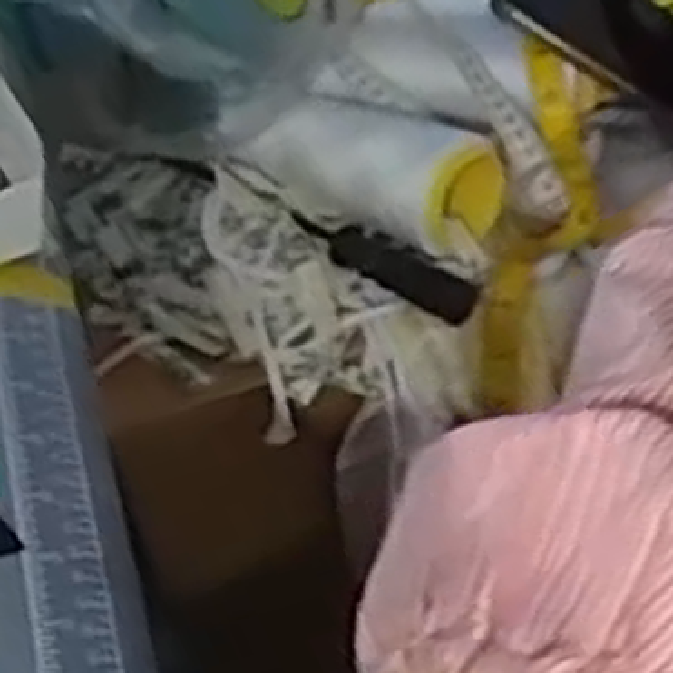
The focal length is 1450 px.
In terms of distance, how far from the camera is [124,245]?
78.0cm

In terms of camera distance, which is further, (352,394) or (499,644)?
(352,394)

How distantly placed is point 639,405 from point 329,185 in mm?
436

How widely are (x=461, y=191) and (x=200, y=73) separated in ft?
0.467

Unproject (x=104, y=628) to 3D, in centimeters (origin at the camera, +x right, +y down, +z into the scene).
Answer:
(-6.7, 8.5, 41.3)

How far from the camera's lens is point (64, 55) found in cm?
79.5

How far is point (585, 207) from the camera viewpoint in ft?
2.431

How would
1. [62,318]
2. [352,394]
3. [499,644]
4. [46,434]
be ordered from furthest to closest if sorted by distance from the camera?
[352,394] → [62,318] → [46,434] → [499,644]

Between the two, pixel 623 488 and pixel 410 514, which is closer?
pixel 623 488

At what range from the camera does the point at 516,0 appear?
0.792 meters

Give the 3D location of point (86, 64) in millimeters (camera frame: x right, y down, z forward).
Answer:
(-134, -145, 788)

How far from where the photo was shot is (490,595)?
0.335 metres

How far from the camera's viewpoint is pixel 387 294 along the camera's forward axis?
73.1cm

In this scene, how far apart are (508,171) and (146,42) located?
20.2cm

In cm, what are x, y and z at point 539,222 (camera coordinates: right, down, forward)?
(10.5, -5.9, 76.0)

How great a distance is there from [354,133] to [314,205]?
0.043m

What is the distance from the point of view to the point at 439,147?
738 mm

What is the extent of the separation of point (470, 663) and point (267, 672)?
558 millimetres

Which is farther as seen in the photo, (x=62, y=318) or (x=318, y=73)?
(x=318, y=73)

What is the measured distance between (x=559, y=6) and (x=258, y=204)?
19.7 cm

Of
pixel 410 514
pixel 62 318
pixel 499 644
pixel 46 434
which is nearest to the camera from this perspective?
pixel 499 644

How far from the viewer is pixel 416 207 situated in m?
0.745

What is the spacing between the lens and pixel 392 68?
822mm
